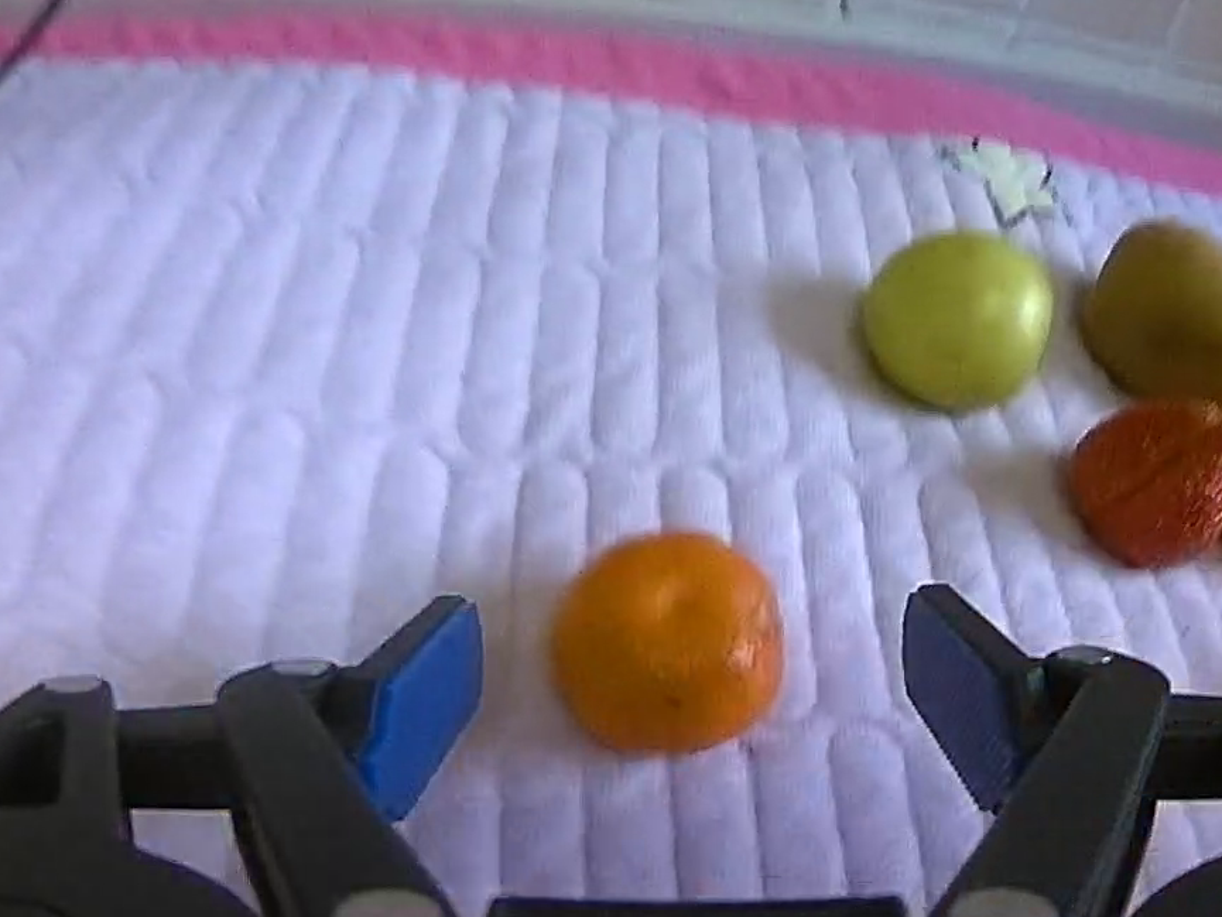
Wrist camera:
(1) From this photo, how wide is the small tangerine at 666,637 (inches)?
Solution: 1.7 inches.
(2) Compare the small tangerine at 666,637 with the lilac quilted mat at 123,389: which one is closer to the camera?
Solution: The small tangerine.
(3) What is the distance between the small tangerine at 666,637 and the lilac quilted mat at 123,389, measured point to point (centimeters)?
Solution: 12.7 centimeters.
